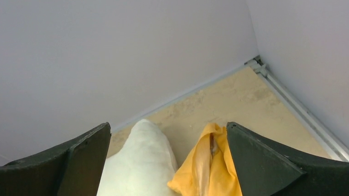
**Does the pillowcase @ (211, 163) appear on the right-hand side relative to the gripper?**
Yep

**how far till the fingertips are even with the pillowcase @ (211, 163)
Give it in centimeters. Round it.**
10 cm in the pointing direction.

